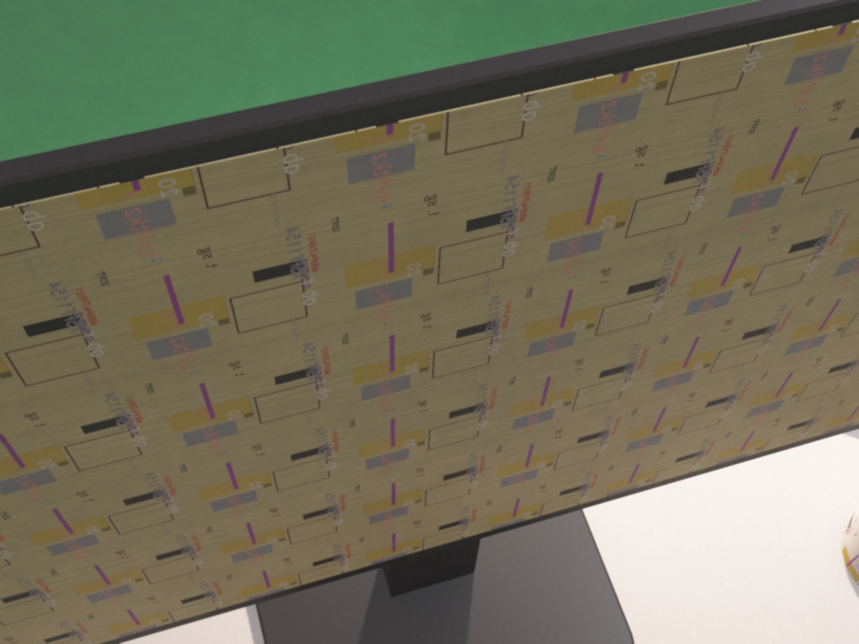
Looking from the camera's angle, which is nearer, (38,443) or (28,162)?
(28,162)

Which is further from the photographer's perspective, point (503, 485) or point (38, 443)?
point (503, 485)

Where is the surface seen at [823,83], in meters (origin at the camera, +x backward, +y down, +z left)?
(-0.340, -0.073, -0.121)

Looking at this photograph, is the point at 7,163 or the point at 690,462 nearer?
the point at 7,163

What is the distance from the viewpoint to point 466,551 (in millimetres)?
661

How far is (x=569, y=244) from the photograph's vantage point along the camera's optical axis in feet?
1.23

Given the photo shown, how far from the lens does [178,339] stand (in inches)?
13.85

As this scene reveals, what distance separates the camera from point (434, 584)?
0.70 metres

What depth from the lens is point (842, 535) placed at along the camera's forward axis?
726 millimetres

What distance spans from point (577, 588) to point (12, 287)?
1.580ft

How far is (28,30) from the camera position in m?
2.08

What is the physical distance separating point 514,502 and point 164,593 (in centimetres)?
18.3

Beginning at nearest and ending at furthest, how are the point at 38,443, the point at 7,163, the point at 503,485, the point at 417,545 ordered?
1. the point at 7,163
2. the point at 38,443
3. the point at 503,485
4. the point at 417,545

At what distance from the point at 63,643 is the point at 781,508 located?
46.1 cm

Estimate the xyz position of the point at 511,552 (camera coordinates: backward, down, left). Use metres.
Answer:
(-0.711, 0.148, -0.053)

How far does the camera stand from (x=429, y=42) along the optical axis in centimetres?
209.0

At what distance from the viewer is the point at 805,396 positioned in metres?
0.58

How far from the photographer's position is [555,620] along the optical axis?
0.69 metres

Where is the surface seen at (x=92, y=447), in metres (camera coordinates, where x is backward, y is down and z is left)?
(-0.395, 0.045, 0.120)

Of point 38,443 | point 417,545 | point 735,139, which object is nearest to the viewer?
point 735,139

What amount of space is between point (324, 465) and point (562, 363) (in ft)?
0.36

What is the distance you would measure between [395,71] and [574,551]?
1.48 metres

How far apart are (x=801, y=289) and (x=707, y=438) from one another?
14.7 centimetres
